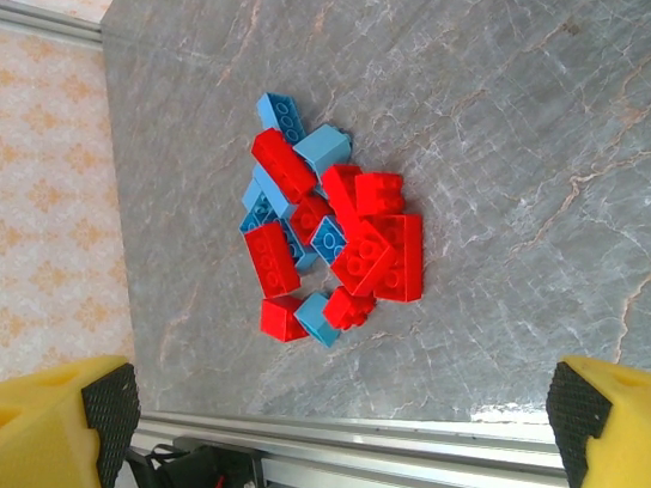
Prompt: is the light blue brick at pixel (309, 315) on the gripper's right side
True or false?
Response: False.

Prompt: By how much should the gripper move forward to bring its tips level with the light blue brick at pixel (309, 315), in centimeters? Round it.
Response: 26

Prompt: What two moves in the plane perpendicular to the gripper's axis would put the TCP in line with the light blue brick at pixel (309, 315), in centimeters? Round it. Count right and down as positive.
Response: (-3, 20)

